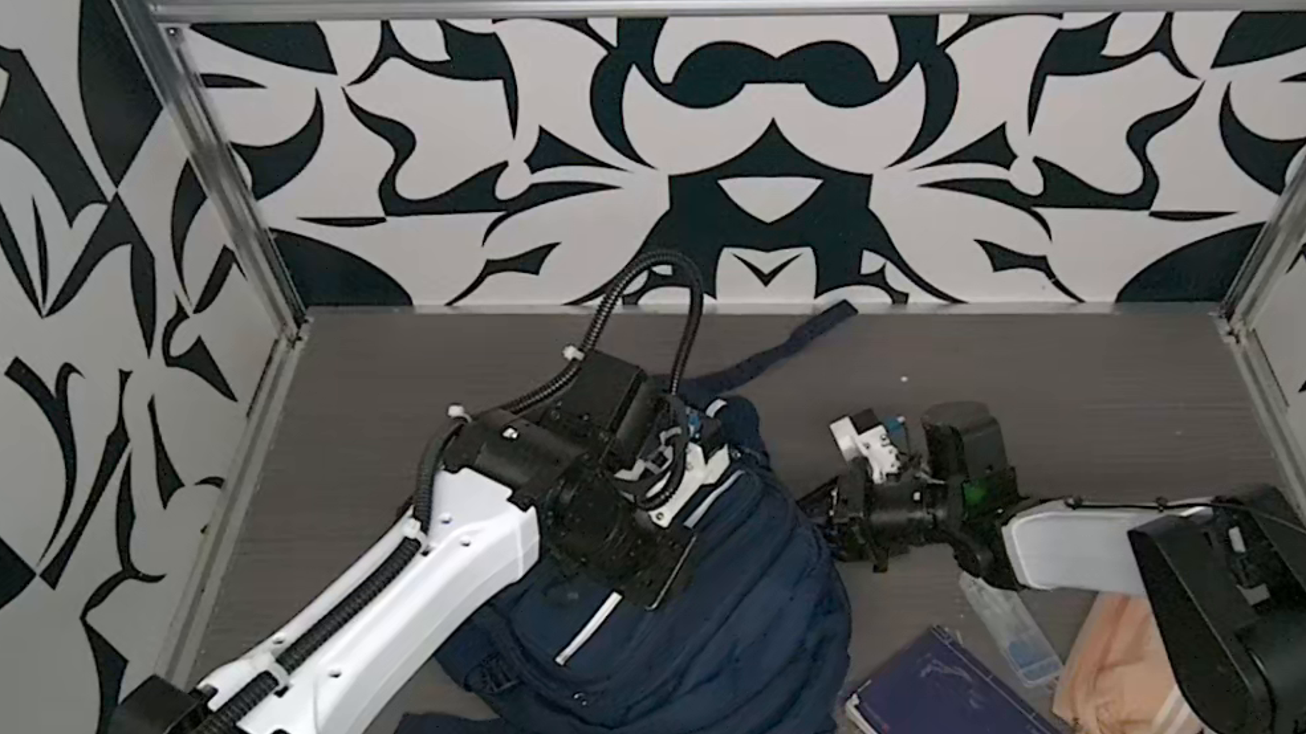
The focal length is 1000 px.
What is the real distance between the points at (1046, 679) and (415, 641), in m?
0.629
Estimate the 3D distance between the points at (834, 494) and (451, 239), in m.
0.590
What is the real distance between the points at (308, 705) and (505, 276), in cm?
86.4
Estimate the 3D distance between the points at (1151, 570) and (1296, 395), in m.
0.763
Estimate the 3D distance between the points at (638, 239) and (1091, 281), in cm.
57.0
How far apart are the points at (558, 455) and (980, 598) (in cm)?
55.7
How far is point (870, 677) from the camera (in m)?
0.917
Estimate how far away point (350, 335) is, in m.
1.241
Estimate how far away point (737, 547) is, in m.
0.825
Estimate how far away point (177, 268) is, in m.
1.054
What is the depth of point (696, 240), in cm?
120.1
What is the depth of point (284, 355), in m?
1.270
